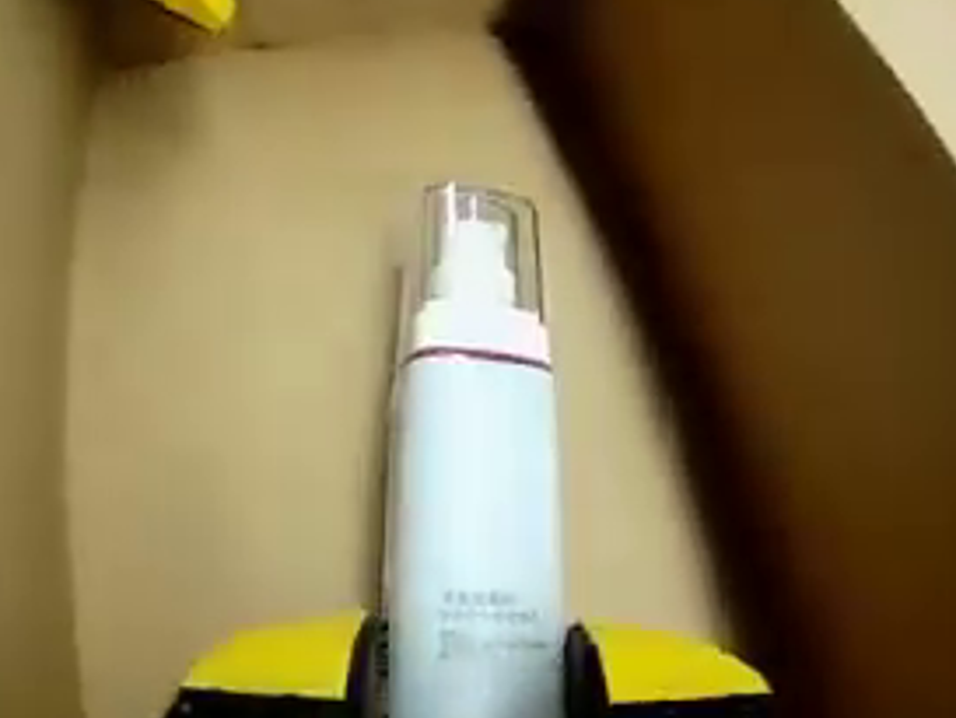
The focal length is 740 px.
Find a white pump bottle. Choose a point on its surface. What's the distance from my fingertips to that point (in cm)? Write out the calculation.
Where the fingertips would meet: pixel (501, 594), depth ≈ 12.8 cm
White pump bottle: pixel (478, 614), depth ≈ 11.0 cm
Forward = object depth - fingertip depth = 11.0 - 12.8 = -1.8 cm
Right of the fingertips ≈ -0.5 cm
Down from the fingertips ≈ -0.4 cm
Distance = √(forward² + right² + down²) = √((-1.8)² + (-0.5)² + (-0.4)²) = 1.9 cm
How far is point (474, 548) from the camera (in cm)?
11.6
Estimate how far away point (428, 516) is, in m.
0.121
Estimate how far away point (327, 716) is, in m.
0.079
